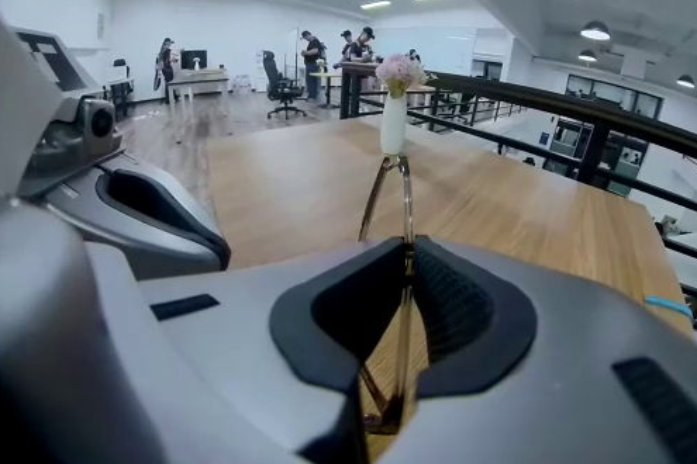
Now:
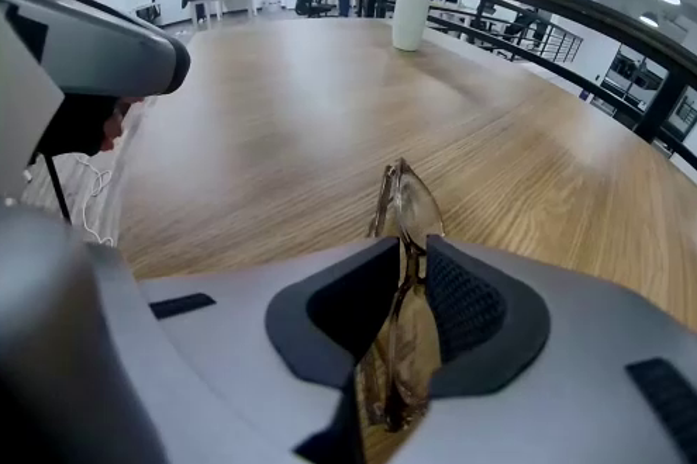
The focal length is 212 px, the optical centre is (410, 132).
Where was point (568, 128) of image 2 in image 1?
[516, 196]
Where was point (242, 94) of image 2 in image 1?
[295, 213]
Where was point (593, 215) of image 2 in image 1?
[534, 252]
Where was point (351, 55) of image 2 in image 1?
[355, 167]
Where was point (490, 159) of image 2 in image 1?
[466, 233]
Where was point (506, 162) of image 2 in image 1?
[475, 233]
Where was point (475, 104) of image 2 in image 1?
[450, 195]
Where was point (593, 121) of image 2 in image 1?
[537, 182]
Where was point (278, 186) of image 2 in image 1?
hidden
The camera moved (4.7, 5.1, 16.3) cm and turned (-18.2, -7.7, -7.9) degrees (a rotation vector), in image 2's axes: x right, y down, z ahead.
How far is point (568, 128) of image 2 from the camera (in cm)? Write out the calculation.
In image 1: (516, 196)
Lens distortion: too large to triangulate
Depth ≈ 30.7 cm
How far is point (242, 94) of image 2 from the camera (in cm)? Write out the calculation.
In image 1: (295, 213)
Lens distortion: too large to triangulate
Depth ≈ 22.8 cm
